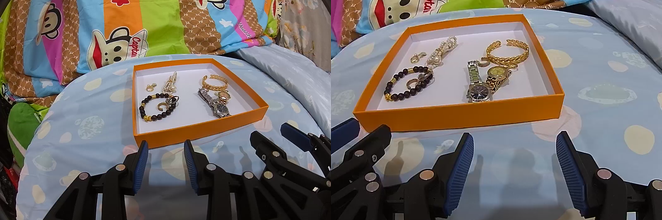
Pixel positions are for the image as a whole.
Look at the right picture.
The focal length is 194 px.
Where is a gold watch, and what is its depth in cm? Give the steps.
Position in the image: (498, 75)
Edges: (488, 69), (503, 83)
Size in the image = √((503 - 488)² + (83 - 69)²) = 21 px
Actual size ≈ 2.2 cm
Depth = focal length · actual size / size in the image = 194 · 2.2 / 21 = 20.3 cm
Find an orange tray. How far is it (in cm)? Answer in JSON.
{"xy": [457, 119], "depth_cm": 16.1}
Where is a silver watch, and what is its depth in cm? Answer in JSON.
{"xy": [478, 86], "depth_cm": 19.9}
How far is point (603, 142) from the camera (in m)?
0.156
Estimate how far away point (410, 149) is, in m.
0.150
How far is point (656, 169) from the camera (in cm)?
12.8
